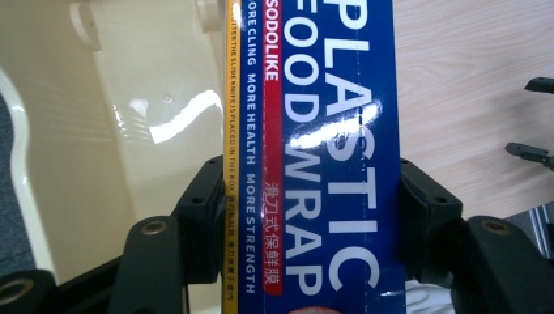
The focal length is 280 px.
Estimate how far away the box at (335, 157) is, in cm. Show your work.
Physical size ≈ 5.4 cm
Opposite edges: (225, 157), (399, 157)
Apparent size = 399 − 225 = 174 px
Depth = focal length × physical size / apparent size = 280 × 5.4 / 174 = 8.7 cm
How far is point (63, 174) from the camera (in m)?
0.233
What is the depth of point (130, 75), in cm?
34.2
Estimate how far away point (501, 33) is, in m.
0.424
